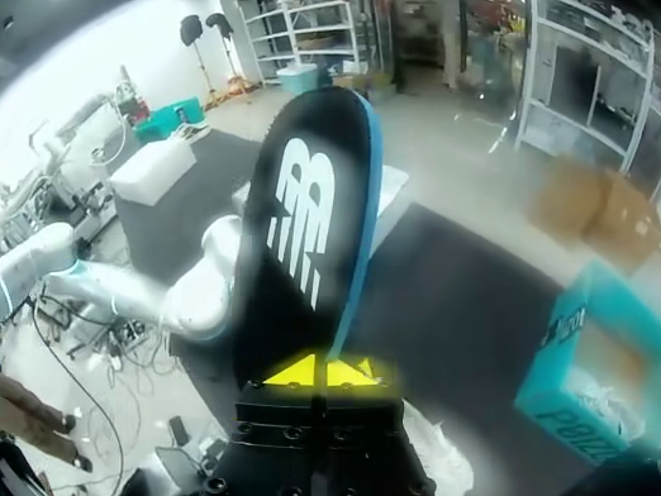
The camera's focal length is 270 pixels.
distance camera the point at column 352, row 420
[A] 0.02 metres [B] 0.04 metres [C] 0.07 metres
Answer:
[C] 0.07 metres
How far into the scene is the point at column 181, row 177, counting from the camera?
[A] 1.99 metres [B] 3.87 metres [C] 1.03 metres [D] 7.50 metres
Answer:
[C] 1.03 metres
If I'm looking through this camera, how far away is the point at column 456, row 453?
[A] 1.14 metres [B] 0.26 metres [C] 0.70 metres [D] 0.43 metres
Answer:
[B] 0.26 metres
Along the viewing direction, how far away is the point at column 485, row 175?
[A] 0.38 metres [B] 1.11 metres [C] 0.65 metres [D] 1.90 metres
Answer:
[D] 1.90 metres
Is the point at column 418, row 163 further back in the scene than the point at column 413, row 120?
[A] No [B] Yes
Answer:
[A] No
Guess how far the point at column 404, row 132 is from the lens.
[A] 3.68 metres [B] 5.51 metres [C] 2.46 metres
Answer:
[C] 2.46 metres
